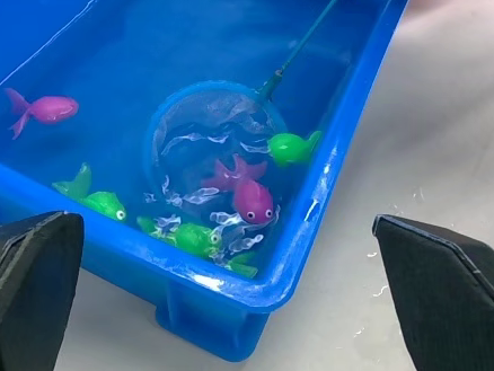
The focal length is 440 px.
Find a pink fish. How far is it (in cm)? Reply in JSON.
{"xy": [50, 109], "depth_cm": 22.0}
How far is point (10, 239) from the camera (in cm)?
7.4
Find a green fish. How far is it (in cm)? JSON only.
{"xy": [288, 147], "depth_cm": 21.1}
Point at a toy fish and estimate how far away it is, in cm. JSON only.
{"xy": [194, 239], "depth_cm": 19.1}
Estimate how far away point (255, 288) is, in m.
0.134
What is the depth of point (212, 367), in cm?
19.0
